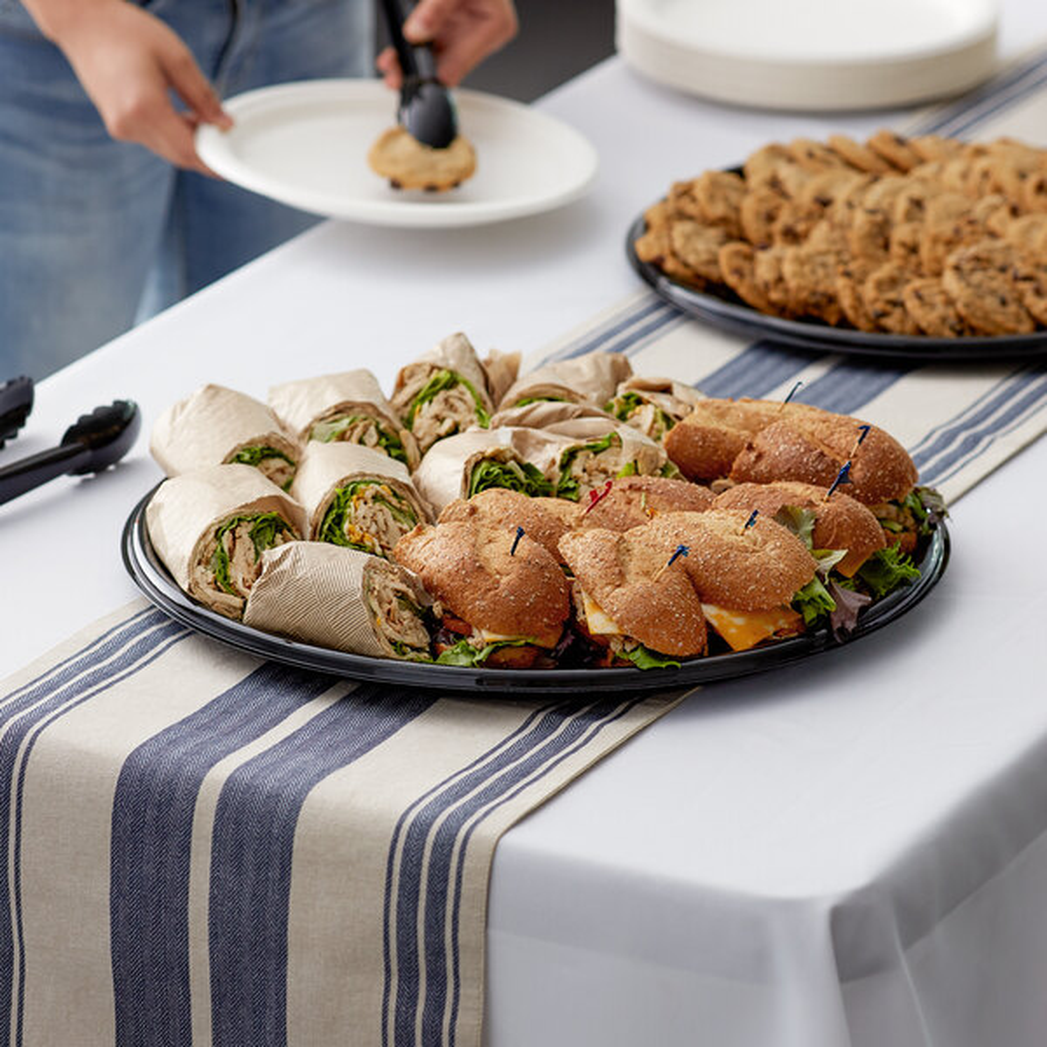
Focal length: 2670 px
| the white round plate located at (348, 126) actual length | 0.3m |
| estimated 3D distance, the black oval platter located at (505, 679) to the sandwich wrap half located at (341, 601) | 0.1m |
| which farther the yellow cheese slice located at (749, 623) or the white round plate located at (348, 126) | The white round plate |
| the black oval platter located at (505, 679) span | 0.4m |
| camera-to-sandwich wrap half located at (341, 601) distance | 1.3m |
